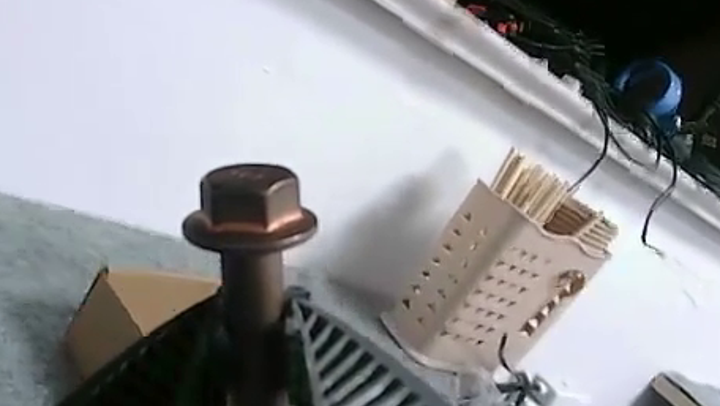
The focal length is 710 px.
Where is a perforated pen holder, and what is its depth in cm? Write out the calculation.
Position in the image: (499, 277)
Edge pixels: (438, 367), (538, 225)
Apparent span = sqrt((538 - 438)^2 + (367 - 225)^2) = 174 px
Physical span: about 15.1 cm
Depth = focal length * physical span / apparent span = 710 * 15.1 / 174 = 61.6 cm
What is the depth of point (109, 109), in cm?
48.6
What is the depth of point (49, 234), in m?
0.46
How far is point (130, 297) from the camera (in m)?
0.38
